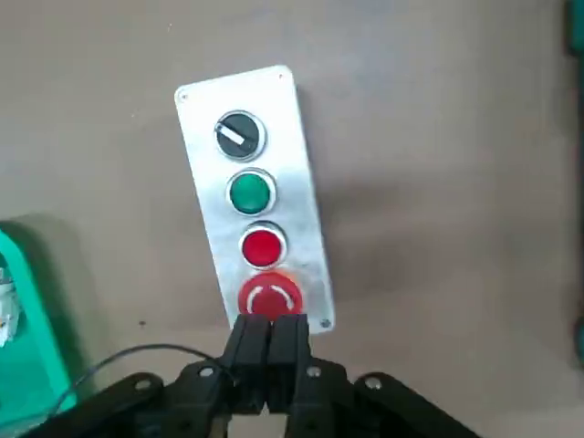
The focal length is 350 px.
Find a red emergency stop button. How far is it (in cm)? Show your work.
Position in the image: (270, 296)
Opposite edges: (238, 305), (297, 288)
Apparent span = √((297 − 238)² + (305 − 288)²) = 61 px
Physical span ≈ 3.7 cm
Depth = focal length × physical span ÷ apparent span = 350 × 3.7 ÷ 61 = 21.2 cm
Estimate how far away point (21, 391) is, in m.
0.34
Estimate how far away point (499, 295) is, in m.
0.29
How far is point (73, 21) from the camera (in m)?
0.26
